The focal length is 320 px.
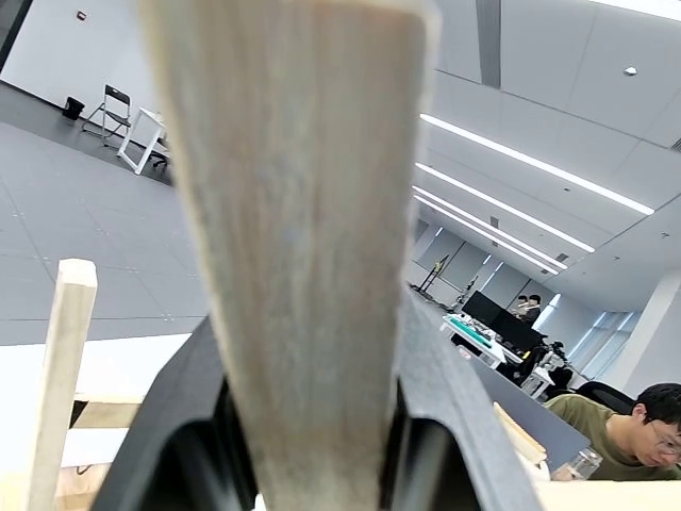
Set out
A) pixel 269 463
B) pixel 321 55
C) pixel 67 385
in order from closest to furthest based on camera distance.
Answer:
pixel 321 55 < pixel 269 463 < pixel 67 385

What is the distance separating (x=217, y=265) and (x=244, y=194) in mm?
13

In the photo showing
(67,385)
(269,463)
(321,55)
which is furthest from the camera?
(67,385)

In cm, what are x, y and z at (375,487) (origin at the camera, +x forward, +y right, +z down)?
(6.9, 0.9, 4.8)

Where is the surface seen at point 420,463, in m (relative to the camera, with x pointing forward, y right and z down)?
(0.063, 0.017, 0.039)

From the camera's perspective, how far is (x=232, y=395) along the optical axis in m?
0.07

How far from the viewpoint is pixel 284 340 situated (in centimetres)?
6.0

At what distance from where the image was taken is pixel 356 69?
0.155ft

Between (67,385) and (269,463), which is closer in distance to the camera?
(269,463)

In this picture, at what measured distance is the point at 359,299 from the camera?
59 millimetres

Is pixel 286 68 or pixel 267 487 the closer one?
pixel 286 68

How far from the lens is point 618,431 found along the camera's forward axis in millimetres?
1065

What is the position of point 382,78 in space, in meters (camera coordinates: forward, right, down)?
(0.047, 0.007, -0.027)

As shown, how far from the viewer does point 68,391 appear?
134mm

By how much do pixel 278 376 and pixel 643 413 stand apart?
1422mm

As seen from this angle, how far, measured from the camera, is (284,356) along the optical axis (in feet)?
0.20

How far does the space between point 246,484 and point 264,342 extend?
0.115ft

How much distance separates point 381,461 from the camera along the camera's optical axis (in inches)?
2.65

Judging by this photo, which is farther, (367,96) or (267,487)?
(267,487)

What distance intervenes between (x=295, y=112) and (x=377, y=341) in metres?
0.04

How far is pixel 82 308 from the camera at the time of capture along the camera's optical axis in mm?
120

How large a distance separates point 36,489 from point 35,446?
0.088ft
